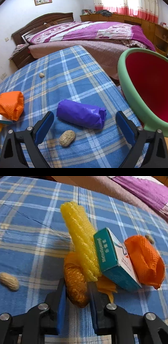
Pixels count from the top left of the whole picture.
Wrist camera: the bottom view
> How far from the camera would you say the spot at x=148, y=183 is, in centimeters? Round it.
approx. 107 centimeters
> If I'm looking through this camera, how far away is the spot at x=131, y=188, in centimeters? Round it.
approx. 75 centimeters
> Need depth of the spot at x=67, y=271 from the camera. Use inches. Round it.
approx. 5 inches
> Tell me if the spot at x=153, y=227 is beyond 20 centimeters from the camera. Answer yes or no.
yes
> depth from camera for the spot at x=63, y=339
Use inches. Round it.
approx. 5 inches
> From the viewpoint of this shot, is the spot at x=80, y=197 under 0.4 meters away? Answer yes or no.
yes
